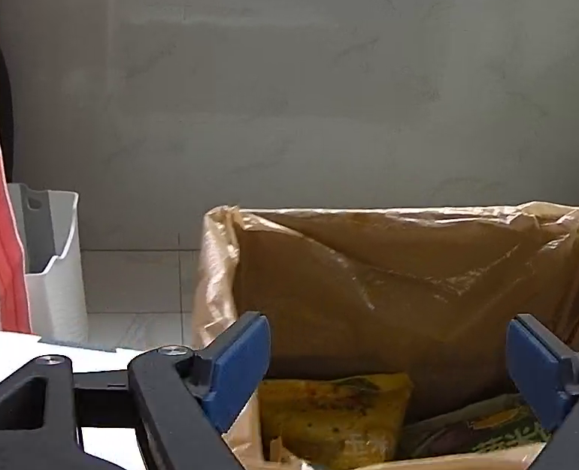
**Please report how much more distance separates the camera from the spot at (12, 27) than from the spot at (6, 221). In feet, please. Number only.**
1.6

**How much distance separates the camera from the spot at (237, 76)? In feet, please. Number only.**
4.5

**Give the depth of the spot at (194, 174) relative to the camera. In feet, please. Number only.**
4.9

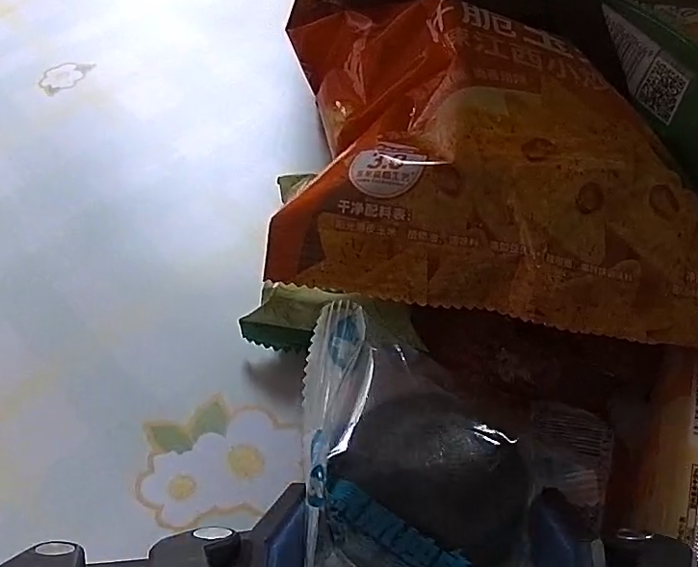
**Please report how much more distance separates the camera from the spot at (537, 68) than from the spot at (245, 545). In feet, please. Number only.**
0.3

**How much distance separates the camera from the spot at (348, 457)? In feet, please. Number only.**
0.4

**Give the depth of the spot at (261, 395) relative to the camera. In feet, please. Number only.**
0.6

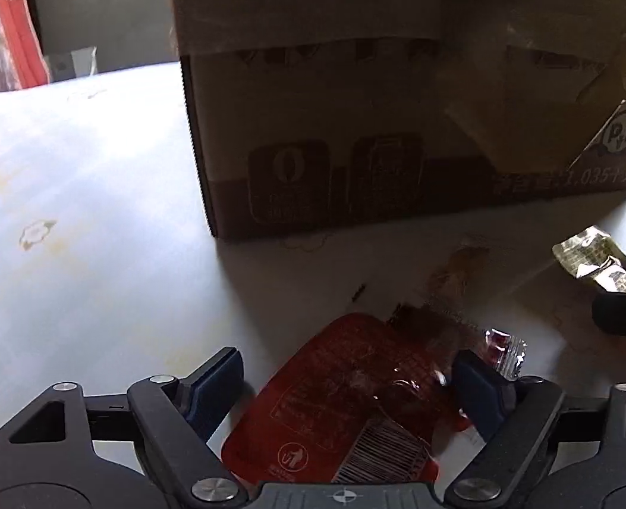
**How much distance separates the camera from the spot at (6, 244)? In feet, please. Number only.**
0.7

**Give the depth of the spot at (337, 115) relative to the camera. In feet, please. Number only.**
0.6

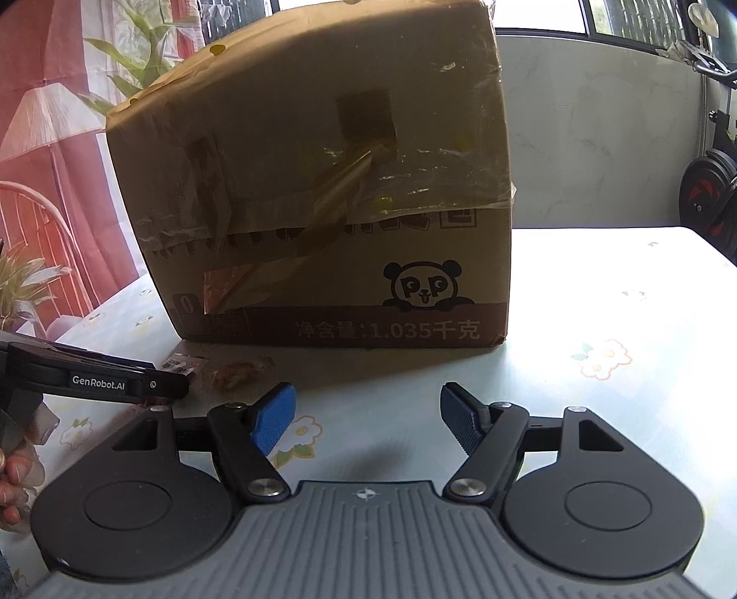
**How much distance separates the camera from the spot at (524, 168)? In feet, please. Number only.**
4.3

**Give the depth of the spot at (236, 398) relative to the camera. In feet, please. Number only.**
0.7

